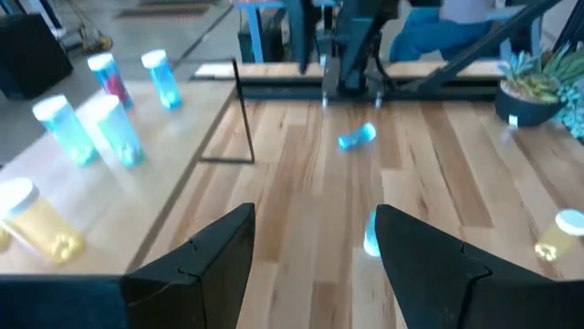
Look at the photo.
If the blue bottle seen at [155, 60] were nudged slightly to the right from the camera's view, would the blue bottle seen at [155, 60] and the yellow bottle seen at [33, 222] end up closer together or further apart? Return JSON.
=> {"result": "further apart"}
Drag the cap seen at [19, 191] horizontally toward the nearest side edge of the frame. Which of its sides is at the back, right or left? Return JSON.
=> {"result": "right"}
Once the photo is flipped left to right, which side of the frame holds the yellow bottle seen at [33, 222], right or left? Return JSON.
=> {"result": "right"}
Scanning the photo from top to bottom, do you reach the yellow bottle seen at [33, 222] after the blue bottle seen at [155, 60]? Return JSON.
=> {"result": "yes"}
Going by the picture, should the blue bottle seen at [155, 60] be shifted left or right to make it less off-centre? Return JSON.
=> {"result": "right"}
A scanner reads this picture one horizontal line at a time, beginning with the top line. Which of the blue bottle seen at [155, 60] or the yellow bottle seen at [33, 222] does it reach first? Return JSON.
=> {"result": "the blue bottle"}
